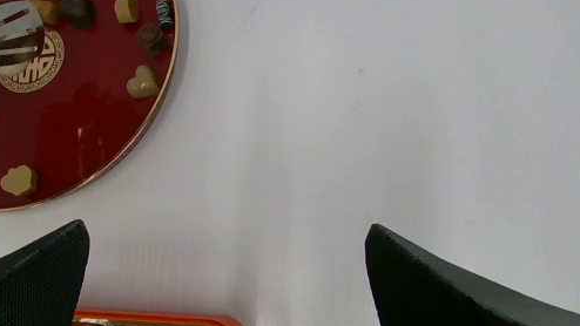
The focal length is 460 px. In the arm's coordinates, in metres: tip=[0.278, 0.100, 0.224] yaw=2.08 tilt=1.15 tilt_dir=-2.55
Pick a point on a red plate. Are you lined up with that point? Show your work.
Red plate: at (73, 127)
Where the gripper would land if lowered vertically: (280, 276)
Error right in the picture ≈ -0.177 m
Error up in the picture ≈ 0.128 m
Picture right, in the arm's axes = (cos(yaw), sin(yaw)) = (cos(2.08), sin(2.08)) = (-0.487, 0.873)
Picture up, in the arm's axes = (-sin(yaw), cos(yaw)) = (-0.873, -0.487)
Move = error right × picture right + error up × picture up = -0.177 × (-0.487, 0.873) + 0.128 × (-0.873, -0.487) = (-0.026, -0.217) m
Goal = tip + move = (0.278, 0.100) + (-0.026, -0.217) = (0.252, -0.117) m
Distance to move = √((-0.026)² + (-0.217)²) = 0.219 m
Lined up (within 0.02 m)? 0.219 ≥ 0.02, so no
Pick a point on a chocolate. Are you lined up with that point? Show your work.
Chocolate: at (79, 9)
Where the gripper would land if lowered vertically: (280, 276)
Error right in the picture ≈ -0.174 m
Error up in the picture ≈ 0.236 m
Picture right, in the arm's axes = (cos(yaw), sin(yaw)) = (cos(2.08), sin(2.08)) = (-0.487, 0.873)
Picture up, in the arm's axes = (-sin(yaw), cos(yaw)) = (-0.873, -0.487)
Move = error right × picture right + error up × picture up = -0.174 × (-0.487, 0.873) + 0.236 × (-0.873, -0.487) = (-0.121, -0.267) m
Goal = tip + move = (0.278, 0.100) + (-0.121, -0.267) = (0.157, -0.167) m
Distance to move = √((-0.121)² + (-0.267)²) = 0.293 m
Lined up (within 0.02 m)? 0.293 ≥ 0.02, so no
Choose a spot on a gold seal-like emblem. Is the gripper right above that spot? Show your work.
Gold seal-like emblem: at (45, 67)
Where the gripper would land if lowered vertically: (280, 276)
Error right in the picture ≈ -0.211 m
Error up in the picture ≈ 0.189 m
Picture right, in the arm's axes = (cos(yaw), sin(yaw)) = (cos(2.08), sin(2.08)) = (-0.487, 0.873)
Picture up, in the arm's axes = (-sin(yaw), cos(yaw)) = (-0.873, -0.487)
Move = error right × picture right + error up × picture up = -0.211 × (-0.487, 0.873) + 0.189 × (-0.873, -0.487) = (-0.062, -0.276) m
Goal = tip + move = (0.278, 0.100) + (-0.062, -0.276) = (0.216, -0.176) m
Distance to move = √((-0.062)² + (-0.276)²) = 0.283 m
Lined up (within 0.02 m)? 0.283 ≥ 0.02, so no
